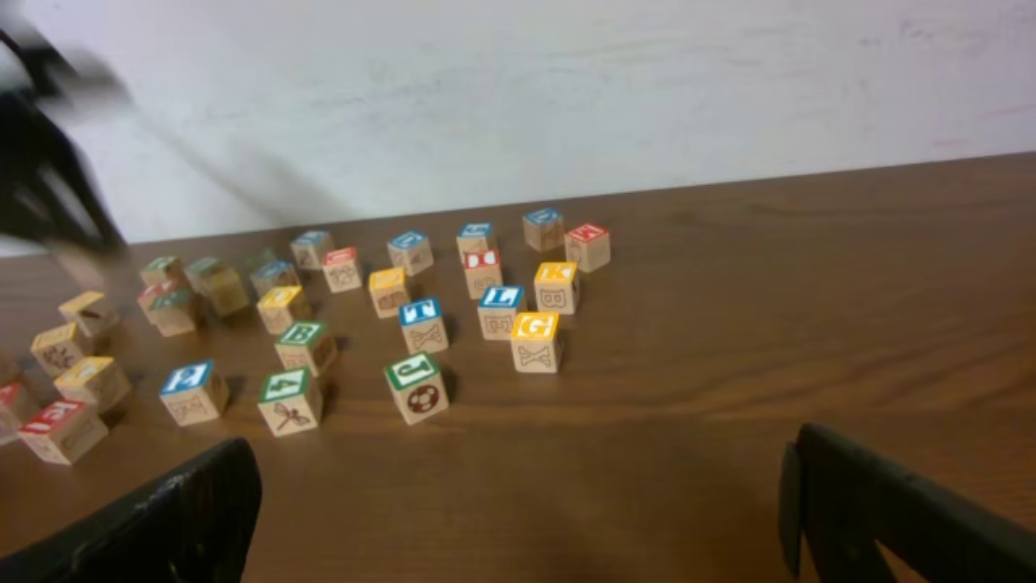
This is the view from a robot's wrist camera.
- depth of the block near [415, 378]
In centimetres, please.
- Approximately 32.8 cm.
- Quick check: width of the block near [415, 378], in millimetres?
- Roughly 31 mm.
